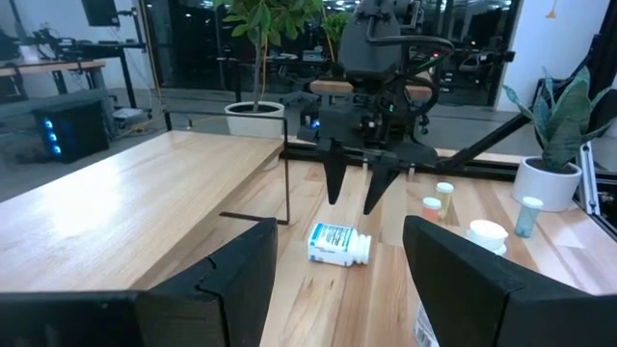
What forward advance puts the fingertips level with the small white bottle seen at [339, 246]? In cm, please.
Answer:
26.8 centimetres along the approach axis.
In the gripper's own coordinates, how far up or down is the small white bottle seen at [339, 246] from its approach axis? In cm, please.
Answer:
Move the gripper 17.6 centimetres down.
